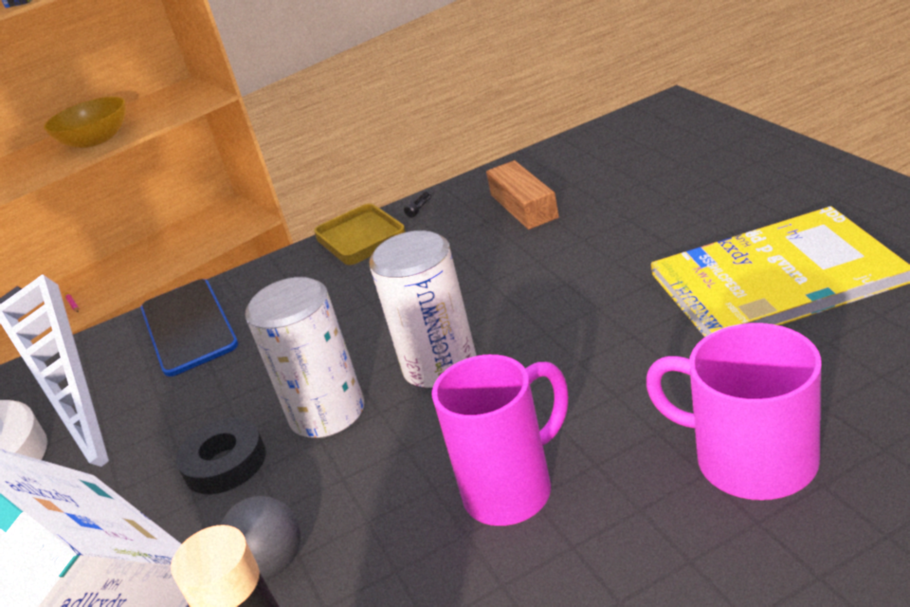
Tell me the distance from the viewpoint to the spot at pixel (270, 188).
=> The range from the camera to the spot at pixel (270, 188) is 1830 millimetres.
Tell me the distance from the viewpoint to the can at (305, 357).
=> The range from the camera to the can at (305, 357) is 725 millimetres.
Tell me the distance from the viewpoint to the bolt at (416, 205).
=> The range from the camera to the bolt at (416, 205) is 1060 millimetres.
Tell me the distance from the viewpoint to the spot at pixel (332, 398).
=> The range from the camera to the spot at pixel (332, 398) is 753 millimetres.
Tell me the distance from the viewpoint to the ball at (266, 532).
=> The range from the camera to the ball at (266, 532) is 632 millimetres.
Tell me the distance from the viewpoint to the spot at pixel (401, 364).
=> The range from the camera to the spot at pixel (401, 364) is 800 millimetres.
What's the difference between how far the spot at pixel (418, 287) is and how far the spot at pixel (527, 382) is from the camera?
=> The spot at pixel (418, 287) is farther from the camera than the spot at pixel (527, 382) by 116 millimetres.
